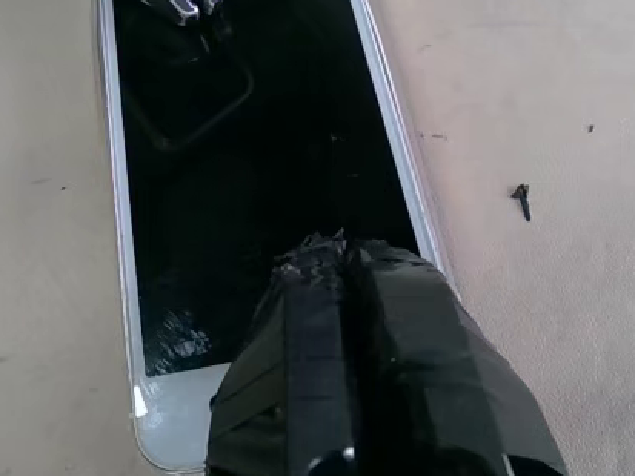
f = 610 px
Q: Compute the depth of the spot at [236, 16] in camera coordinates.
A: 4.9 in.
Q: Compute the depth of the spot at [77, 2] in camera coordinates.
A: 5.1 in.
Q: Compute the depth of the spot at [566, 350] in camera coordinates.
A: 4.2 in.
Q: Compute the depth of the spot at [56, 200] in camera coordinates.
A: 4.7 in.
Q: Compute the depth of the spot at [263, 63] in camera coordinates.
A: 4.8 in.
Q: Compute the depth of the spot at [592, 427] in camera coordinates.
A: 4.1 in.
